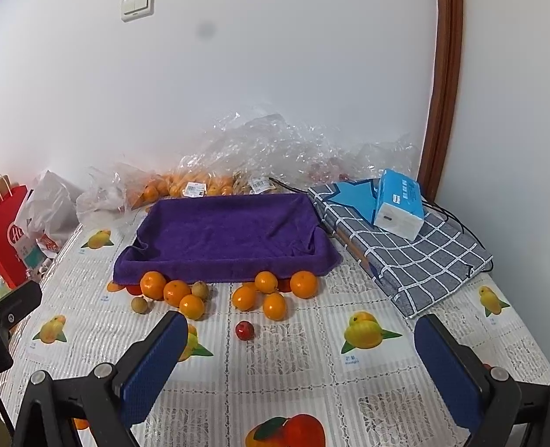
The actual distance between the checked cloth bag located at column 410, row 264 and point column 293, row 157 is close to 15.3 inches.
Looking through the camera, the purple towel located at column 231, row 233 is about 19.9 inches away.
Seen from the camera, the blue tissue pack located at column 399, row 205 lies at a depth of 17.5 inches.
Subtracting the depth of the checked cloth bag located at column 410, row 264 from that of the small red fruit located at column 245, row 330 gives -3.2 inches.
